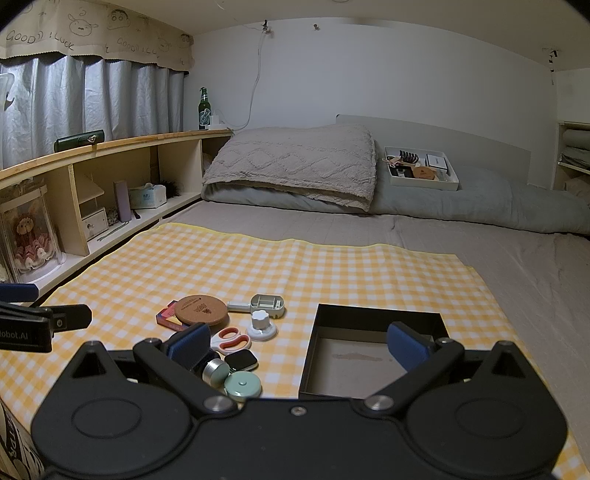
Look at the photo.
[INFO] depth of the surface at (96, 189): 0.764 metres
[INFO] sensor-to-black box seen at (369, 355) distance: 0.442 metres
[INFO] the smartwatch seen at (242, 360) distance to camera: 0.404 metres
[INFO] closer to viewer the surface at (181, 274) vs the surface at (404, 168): the surface at (181, 274)
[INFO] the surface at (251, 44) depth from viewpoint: 1.373 metres
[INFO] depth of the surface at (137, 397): 0.051 metres
